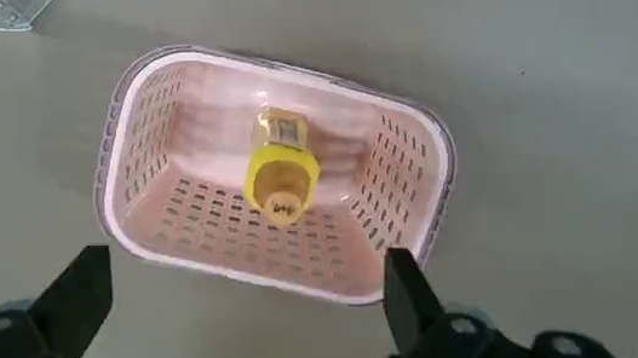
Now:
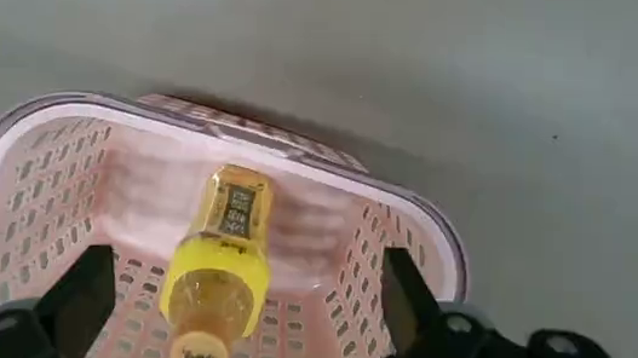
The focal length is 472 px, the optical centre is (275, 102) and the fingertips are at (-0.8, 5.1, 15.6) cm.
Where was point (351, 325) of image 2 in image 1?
[373, 218]
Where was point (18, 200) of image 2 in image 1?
[135, 128]
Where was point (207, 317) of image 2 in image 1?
[285, 184]
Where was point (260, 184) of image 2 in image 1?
[297, 119]
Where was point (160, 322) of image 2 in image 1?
[231, 222]
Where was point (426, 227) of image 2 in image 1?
[427, 126]
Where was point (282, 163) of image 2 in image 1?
[323, 85]
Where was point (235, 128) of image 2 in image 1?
[288, 66]
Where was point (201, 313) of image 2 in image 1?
[281, 182]
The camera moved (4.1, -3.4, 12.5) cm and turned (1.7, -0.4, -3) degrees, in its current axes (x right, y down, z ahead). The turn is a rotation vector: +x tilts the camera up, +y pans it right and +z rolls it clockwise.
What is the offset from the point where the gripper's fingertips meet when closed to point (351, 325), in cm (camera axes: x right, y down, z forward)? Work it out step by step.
Match in image 1: (373, 218)
Lens distortion: small
Without the rotation = (373, 218) rotated by (-1.7, 0.4, 3) degrees = (371, 238)
Parallax in y = 238 - 325 = -87 px
Pixels from centre = 238 - 102 = 136 px
Depth = (focal length * move down - pixels from centre * move ahead) / parallax = (472 * (-3.4) - 136 * 12.5) / (-87) = (-1604.8 - 1700) / (-87) = -3304.8 / (-87) = 38.0 cm
Right of the camera ≈ 6.2 cm
Down from the camera ≈ 18.2 cm
Offset = (right, down, depth) - fingertips = (6.2, 18.2, 38.0) - (-0.8, 5.1, 15.6) = (7.0, 13.1, 22.4) cm
Between the fingers? no
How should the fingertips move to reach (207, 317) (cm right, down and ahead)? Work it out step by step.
Match in image 1: (285, 184)
Lens distortion: small
Without the rotation = (285, 184) rotated by (-1.7, 0.4, 3) degrees = (284, 199)
Parallax in y = 199 - 317 = -118 px
Pixels from centre = 199 - 102 = 97 px
Depth = (focal length * move down - pixels from centre * move ahead) / parallax = (472 * (-3.4) - 97 * 12.5) / (-118) = (-1604.8 - 1212.5) / (-118) = -2817.3 / (-118) = 23.9 cm
Right of the camera ≈ -3.5 cm
Down from the camera ≈ 11.0 cm
Offset = (right, down, depth) - fingertips = (-3.5, 11.0, 23.9) - (-0.8, 5.1, 15.6) = (-2.7, 5.9, 8.3) cm
Between the fingers? no
